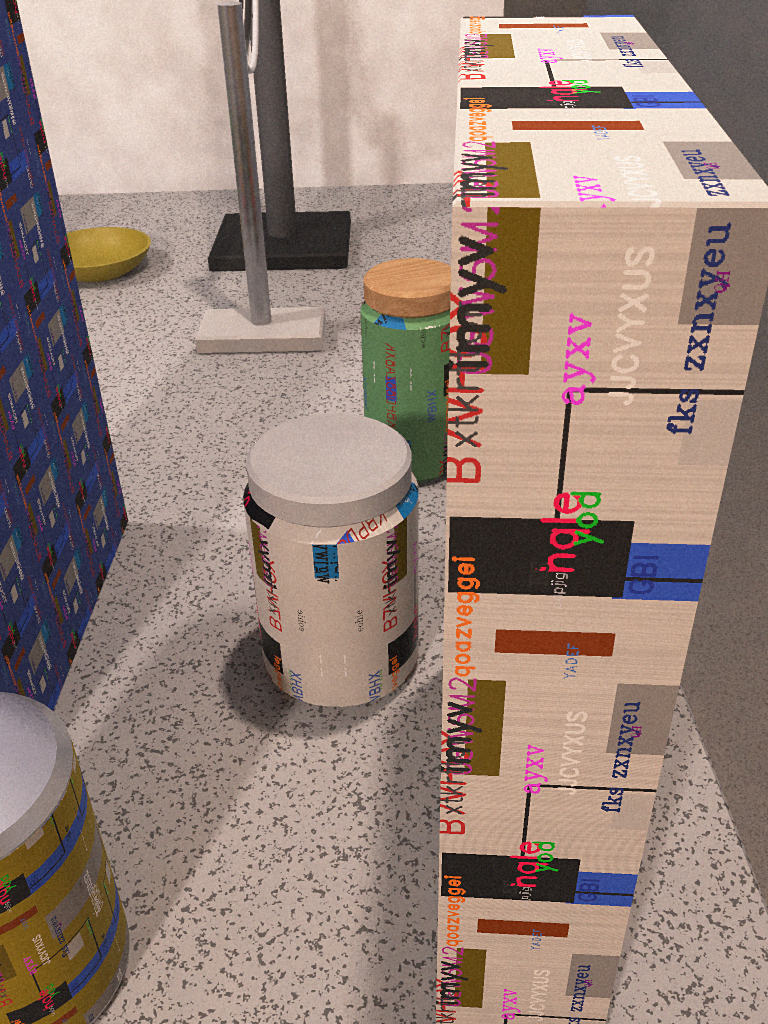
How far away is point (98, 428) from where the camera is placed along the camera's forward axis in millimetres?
529

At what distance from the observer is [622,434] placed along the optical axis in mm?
189

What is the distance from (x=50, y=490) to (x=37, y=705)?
16.5 centimetres

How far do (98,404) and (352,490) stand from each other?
0.203 metres

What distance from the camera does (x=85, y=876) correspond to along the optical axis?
0.313 metres

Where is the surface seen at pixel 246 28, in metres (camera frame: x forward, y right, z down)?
(0.721, -0.101, -0.357)

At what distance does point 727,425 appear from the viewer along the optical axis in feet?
0.612

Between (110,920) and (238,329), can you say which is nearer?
(110,920)

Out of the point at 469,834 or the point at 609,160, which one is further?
the point at 469,834

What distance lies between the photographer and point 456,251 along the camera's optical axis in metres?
0.170

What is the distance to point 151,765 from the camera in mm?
434

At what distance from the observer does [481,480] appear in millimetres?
198

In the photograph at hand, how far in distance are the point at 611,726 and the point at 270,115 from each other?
0.762m

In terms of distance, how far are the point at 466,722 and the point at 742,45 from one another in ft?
12.694

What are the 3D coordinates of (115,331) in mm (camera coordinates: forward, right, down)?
(801, -220, -148)

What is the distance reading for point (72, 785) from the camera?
299 mm

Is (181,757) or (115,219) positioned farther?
(115,219)

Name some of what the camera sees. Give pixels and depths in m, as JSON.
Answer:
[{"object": "bowl", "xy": [106, 251], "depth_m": 0.930}]
